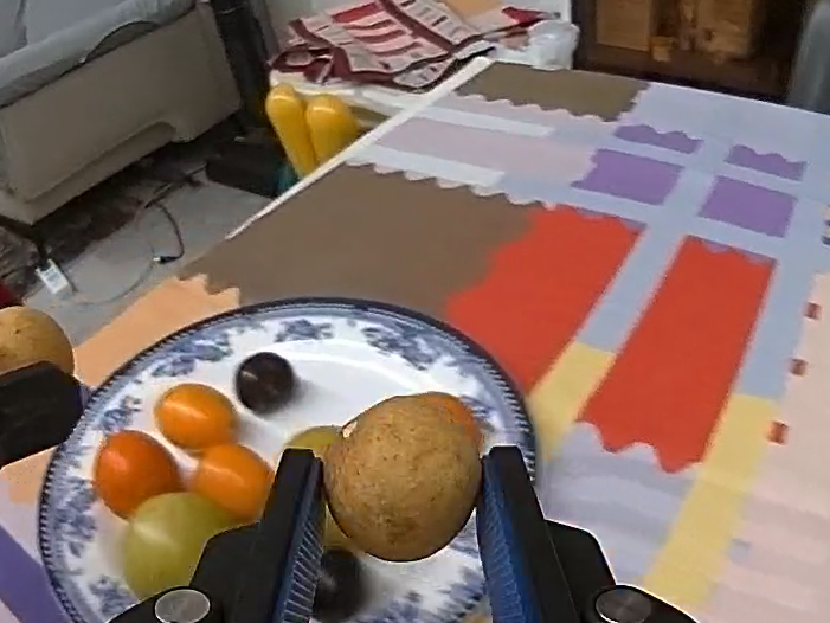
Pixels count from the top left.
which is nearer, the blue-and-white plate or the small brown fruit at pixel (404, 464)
The small brown fruit
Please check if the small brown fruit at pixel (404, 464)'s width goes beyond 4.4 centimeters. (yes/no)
No
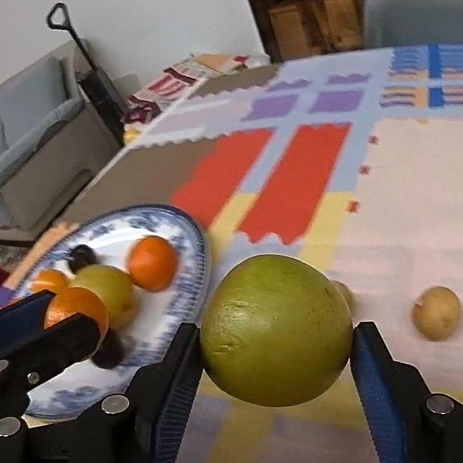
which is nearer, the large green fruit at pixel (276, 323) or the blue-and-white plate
The large green fruit
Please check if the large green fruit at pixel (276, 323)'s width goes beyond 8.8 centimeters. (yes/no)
No
